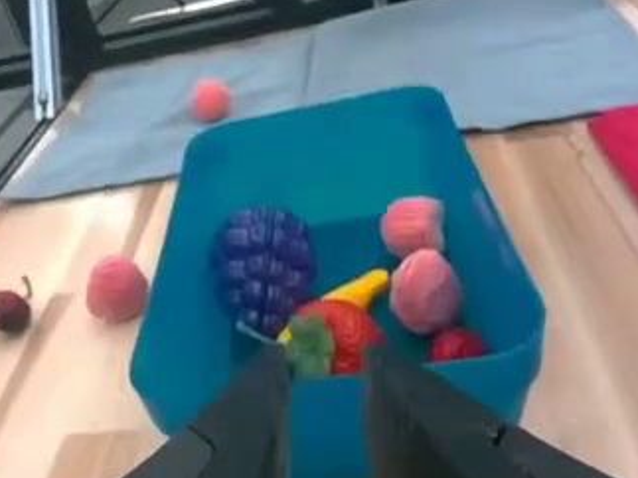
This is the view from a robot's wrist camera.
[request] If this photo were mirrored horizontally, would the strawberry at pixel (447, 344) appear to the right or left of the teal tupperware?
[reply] Left
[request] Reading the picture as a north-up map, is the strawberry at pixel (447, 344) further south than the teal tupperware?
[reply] Yes
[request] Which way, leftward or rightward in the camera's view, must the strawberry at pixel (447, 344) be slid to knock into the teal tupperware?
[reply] Leftward
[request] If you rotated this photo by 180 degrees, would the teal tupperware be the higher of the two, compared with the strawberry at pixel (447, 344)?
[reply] No
